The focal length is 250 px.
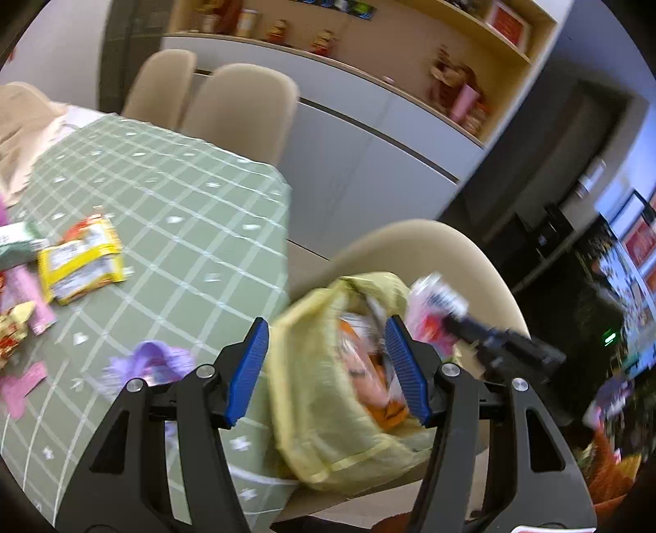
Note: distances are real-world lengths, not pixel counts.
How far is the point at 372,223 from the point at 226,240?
3.142ft

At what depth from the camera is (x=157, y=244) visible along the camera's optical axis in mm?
257

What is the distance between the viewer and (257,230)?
0.330 meters

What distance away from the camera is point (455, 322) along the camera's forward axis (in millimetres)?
192

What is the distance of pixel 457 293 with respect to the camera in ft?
1.017

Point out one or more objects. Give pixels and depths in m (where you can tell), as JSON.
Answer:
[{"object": "yellow trash bag", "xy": [328, 427], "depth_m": 0.165}, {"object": "purple wrapper", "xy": [152, 361], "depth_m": 0.158}, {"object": "yellow packet", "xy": [80, 263]}, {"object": "beige chair", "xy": [451, 254], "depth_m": 0.320}]

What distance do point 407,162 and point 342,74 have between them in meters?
0.445

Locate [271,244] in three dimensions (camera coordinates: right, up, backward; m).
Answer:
(-0.071, 0.022, -0.325)

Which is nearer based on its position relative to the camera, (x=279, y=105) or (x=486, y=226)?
(x=279, y=105)

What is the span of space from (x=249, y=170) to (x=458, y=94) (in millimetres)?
1052

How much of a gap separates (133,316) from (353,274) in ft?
1.045

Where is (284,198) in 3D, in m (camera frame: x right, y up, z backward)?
(-0.067, 0.103, -0.404)

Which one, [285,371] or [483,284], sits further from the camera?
[483,284]

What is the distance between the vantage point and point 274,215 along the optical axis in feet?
1.190

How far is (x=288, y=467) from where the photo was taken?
17.6 cm

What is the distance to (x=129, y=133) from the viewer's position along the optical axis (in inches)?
14.49

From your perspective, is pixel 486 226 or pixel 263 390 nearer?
pixel 263 390

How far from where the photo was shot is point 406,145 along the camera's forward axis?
898 mm
